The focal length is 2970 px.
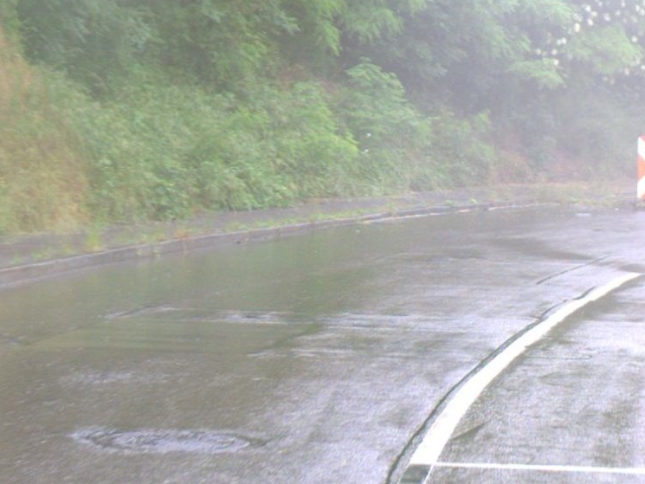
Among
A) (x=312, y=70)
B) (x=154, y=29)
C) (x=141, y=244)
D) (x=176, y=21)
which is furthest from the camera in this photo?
(x=312, y=70)

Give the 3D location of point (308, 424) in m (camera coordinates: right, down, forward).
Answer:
(-0.07, 0.92, 15.14)

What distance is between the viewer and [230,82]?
1644 inches

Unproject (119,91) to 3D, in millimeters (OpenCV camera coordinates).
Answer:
(-2607, -1932, 38156)

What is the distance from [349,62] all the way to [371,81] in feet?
2.15

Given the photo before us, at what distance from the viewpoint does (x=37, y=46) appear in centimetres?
3440

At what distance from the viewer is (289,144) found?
1618 inches

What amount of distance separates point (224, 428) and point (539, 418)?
6.47ft

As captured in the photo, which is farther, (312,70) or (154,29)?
(312,70)

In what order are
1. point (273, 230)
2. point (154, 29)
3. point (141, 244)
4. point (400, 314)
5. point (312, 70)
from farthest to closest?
point (312, 70) → point (154, 29) → point (273, 230) → point (141, 244) → point (400, 314)

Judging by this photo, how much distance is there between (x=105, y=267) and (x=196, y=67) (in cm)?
1303

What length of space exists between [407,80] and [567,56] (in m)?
5.15

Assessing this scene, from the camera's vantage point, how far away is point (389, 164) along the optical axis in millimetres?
44471

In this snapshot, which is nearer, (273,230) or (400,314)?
(400,314)

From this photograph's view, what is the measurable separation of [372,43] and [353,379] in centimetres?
3256

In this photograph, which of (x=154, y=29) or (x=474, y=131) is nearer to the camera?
(x=154, y=29)

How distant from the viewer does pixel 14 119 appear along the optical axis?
31840 millimetres

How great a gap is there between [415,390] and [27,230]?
14.2 meters

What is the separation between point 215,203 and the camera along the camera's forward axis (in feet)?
122

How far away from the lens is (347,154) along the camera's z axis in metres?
41.6

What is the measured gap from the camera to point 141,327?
116 feet

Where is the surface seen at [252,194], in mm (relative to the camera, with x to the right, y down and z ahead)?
(-913, -610, 38520)

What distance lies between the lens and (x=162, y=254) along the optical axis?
30788 mm
